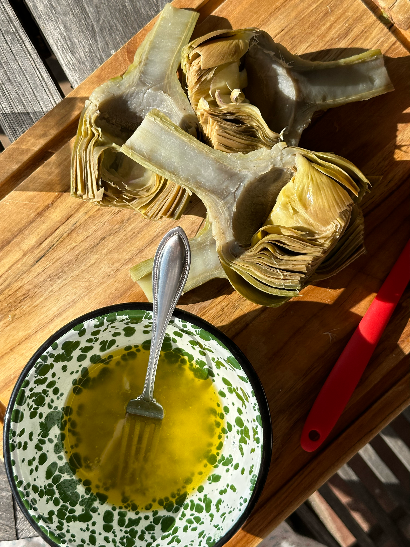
<question>Tell me how long the artichoke heart @ column 263, row 206 is, end to end. Answer in centimetres. Tell me briefly.</question>
<answer>It measures roughly 15.0 cm.</answer>
<question>the artichoke heart @ column 263, row 206, width
Answer in centimetres. Tell me briefly.</question>
<answer>About 8.6 cm.</answer>
<question>Please check if the yellow olive oil @ column 174, row 431's width goes beyond 5 cm. True or false?</question>
<answer>true</answer>
<question>I want to know how far the yellow olive oil @ column 174, row 431 is from the artichoke heart @ column 263, row 206. Answer in centimetres. Tell me briefly.</question>
<answer>Estimated: 15.2 cm.</answer>
<question>distance from camera to the artichoke heart @ column 263, row 206 (centimetres)? Tell me briefly.</question>
<answer>The camera is 44.3 cm from the artichoke heart @ column 263, row 206.</answer>
